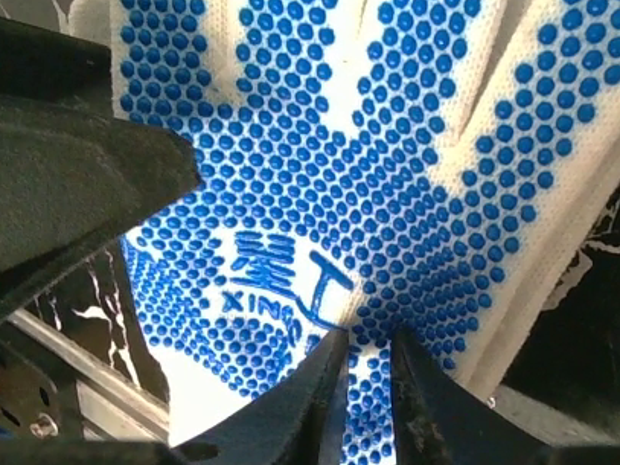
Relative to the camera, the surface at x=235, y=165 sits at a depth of 13.9 cm.
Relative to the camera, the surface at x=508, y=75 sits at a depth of 10.0 cm.
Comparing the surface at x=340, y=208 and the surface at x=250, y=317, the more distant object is the surface at x=250, y=317.
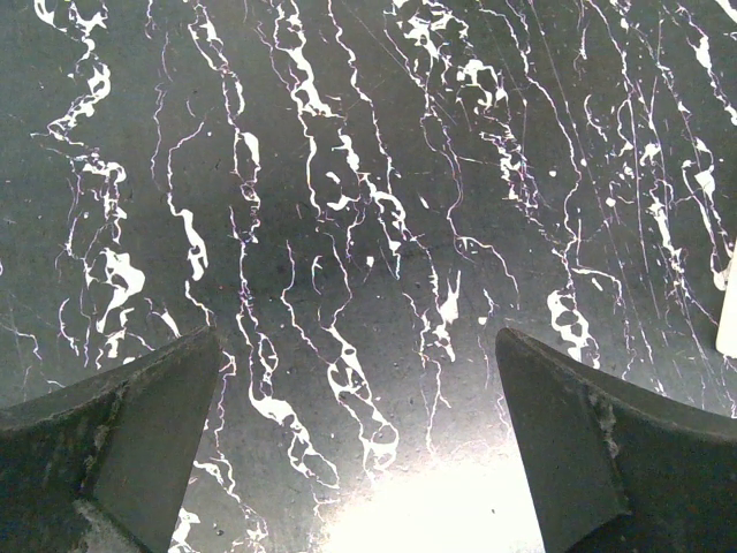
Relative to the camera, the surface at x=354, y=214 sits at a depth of 33.0 cm.
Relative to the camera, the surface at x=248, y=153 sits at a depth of 33.4 cm.
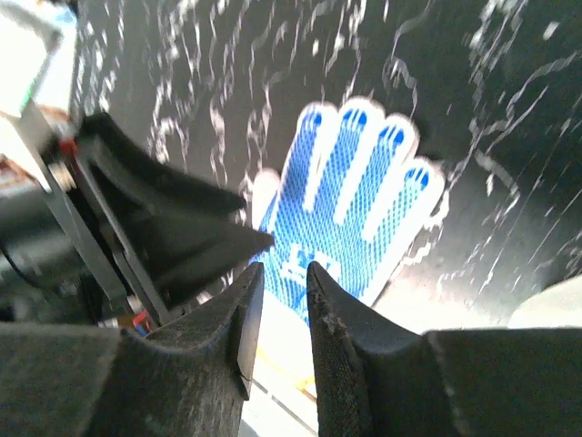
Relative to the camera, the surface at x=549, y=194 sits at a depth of 20.3 cm.
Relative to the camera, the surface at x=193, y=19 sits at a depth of 36.1 cm.
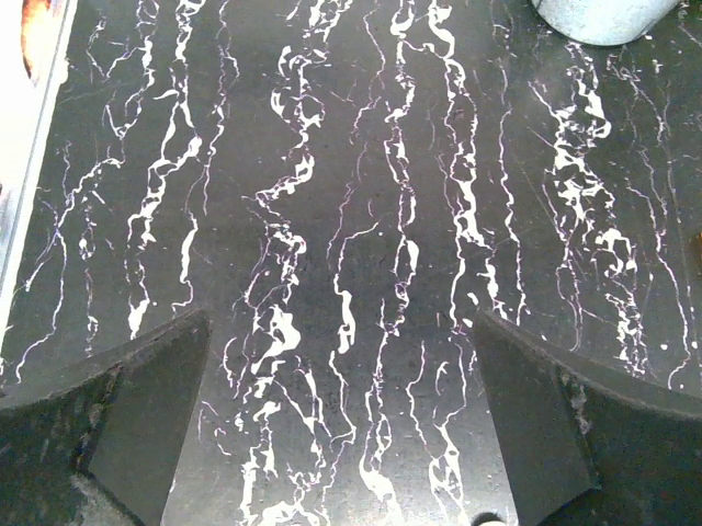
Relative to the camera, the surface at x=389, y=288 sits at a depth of 37.2 cm.
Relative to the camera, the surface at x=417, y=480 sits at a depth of 33.6 cm.
